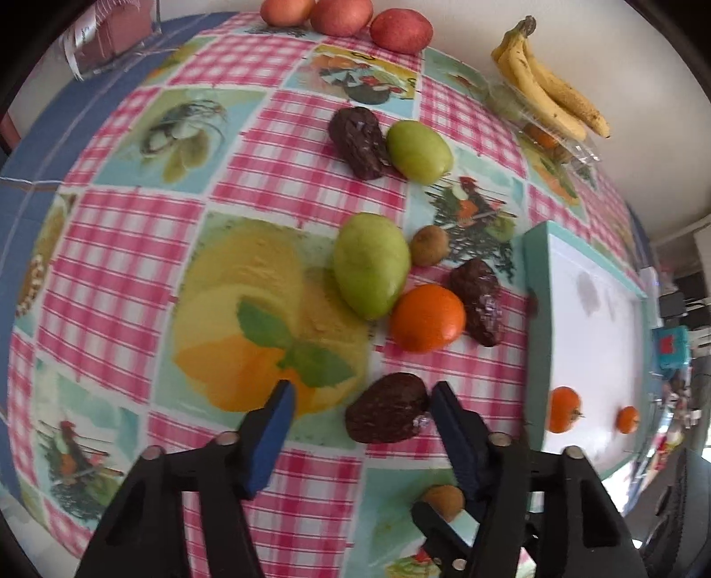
[INFO] viewer distance to point 503,169 (millimetres): 201
[INFO] farther object (point 217,215 | point 255,514): point 217,215
[INFO] less depth (point 477,370 vs point 374,277): point 374,277
[INFO] measured depth of point 148,182 (millimetres): 124
[INFO] estimated depth of point 373,247 (millimetres): 119
[INFO] estimated 3D distance, point 374,277 to point 148,182 (millimetres): 162
